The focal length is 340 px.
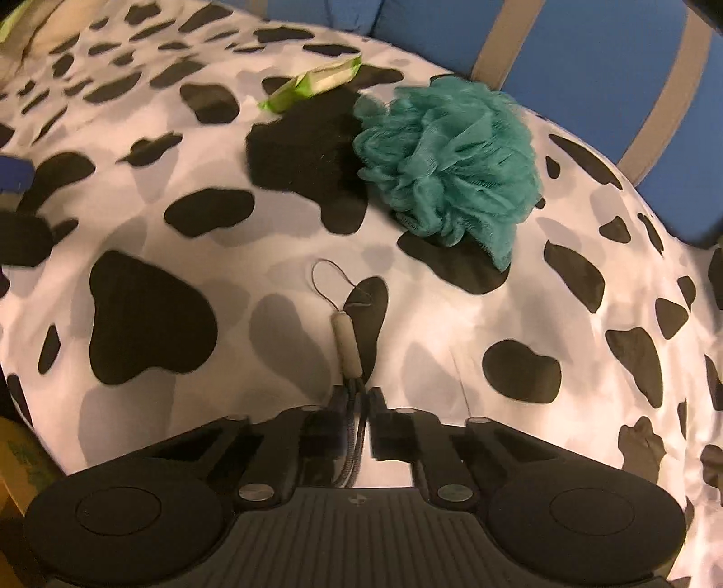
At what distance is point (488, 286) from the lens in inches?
8.28

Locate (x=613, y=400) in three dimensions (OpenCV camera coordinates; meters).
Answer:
(0.172, 0.057, 0.175)

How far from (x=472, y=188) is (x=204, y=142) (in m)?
0.213

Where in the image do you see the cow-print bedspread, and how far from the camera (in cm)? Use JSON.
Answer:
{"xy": [452, 343], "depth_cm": 18.8}

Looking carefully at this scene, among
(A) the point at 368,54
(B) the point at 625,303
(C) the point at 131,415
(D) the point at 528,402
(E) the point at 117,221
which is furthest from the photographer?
(A) the point at 368,54

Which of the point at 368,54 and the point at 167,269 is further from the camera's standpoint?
the point at 368,54

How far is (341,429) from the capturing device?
9.5 cm

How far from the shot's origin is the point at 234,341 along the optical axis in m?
0.169

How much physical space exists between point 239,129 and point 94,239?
0.152 meters

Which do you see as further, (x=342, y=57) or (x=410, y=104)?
(x=342, y=57)

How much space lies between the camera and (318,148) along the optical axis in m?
0.193

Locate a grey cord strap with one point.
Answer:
(348, 343)

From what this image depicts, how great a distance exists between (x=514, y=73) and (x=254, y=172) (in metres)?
0.342

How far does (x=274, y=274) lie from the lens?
19.0 centimetres

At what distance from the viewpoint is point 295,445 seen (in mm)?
76

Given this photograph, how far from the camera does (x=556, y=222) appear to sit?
25.8 centimetres

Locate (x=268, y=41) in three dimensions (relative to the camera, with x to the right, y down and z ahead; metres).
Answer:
(-0.124, -0.382, 0.347)

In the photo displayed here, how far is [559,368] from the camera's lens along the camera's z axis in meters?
0.173

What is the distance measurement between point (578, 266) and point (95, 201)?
0.378m
